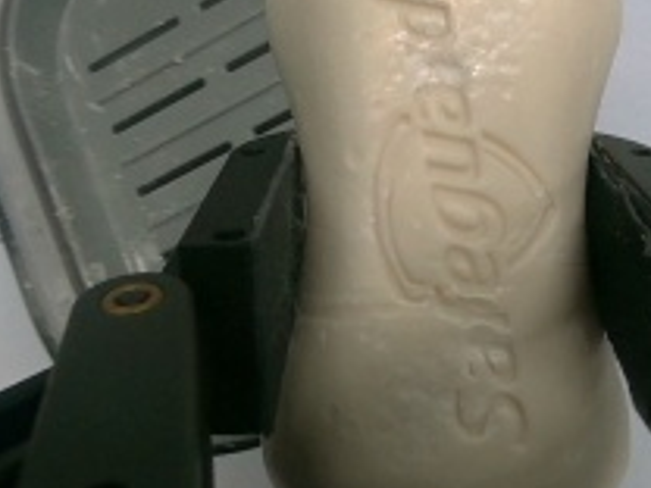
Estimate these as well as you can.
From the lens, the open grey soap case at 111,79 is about 0.161 m away.
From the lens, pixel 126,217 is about 0.161 m away.
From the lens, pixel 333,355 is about 0.084 m away.
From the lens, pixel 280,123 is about 0.150 m away.
